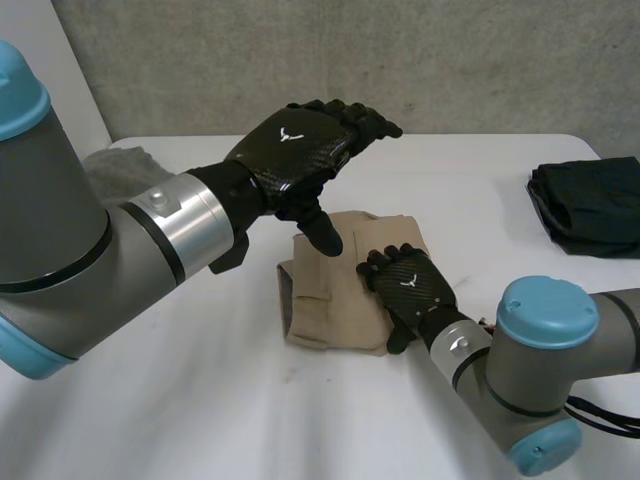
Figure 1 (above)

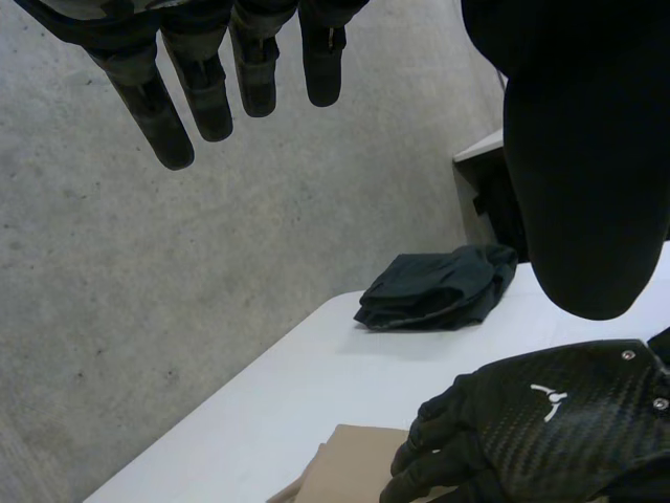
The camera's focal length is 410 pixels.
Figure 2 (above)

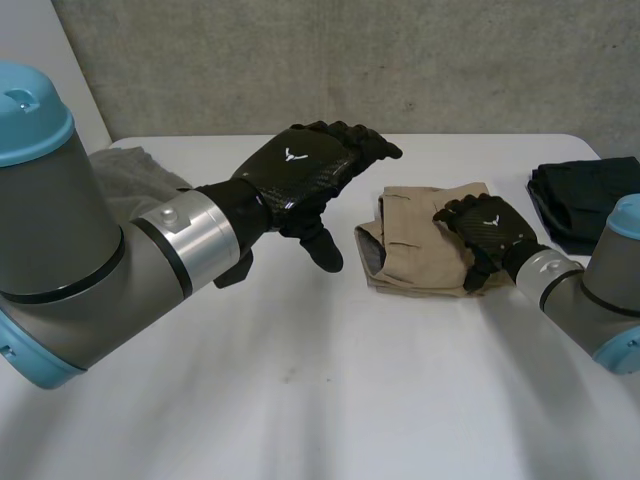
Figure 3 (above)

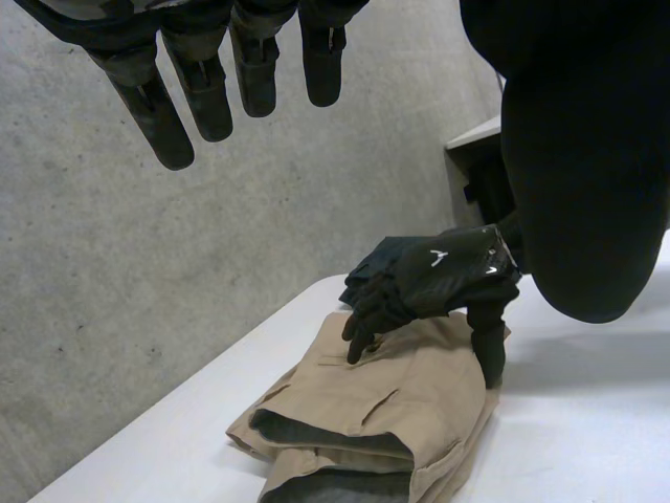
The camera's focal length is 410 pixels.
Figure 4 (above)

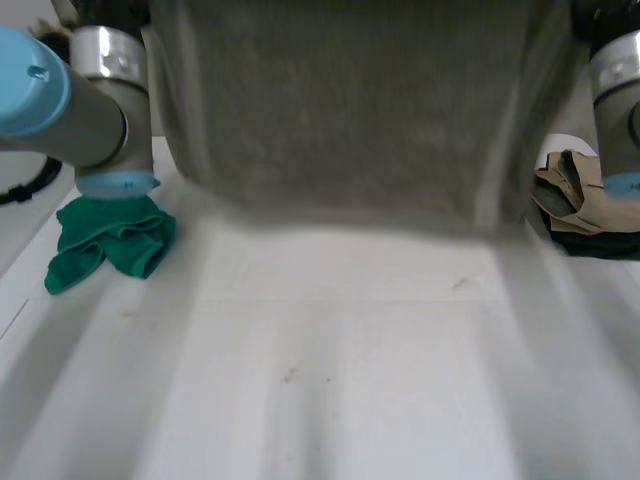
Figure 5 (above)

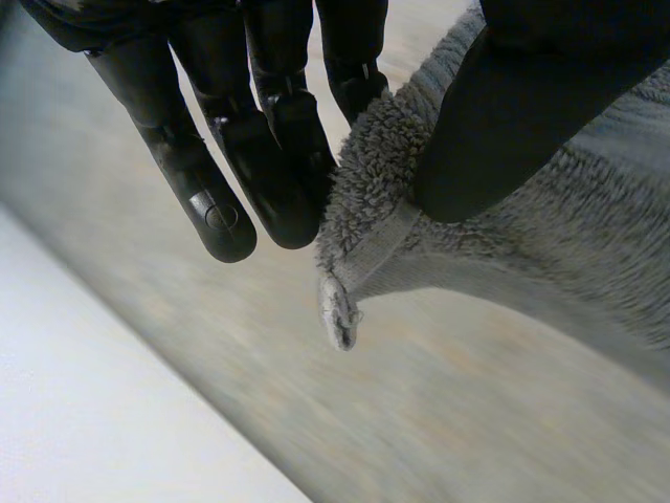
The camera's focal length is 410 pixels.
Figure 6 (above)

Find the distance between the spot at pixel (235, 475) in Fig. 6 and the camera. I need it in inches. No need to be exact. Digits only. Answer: 23
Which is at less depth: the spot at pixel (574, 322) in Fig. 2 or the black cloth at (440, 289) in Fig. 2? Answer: spot at pixel (574, 322) in Fig. 2
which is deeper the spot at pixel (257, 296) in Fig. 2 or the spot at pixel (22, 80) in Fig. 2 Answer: spot at pixel (257, 296) in Fig. 2
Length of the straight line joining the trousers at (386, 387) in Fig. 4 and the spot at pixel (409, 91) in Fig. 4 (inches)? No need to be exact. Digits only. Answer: 57
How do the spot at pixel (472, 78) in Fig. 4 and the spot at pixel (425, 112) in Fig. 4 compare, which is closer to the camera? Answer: spot at pixel (425, 112) in Fig. 4
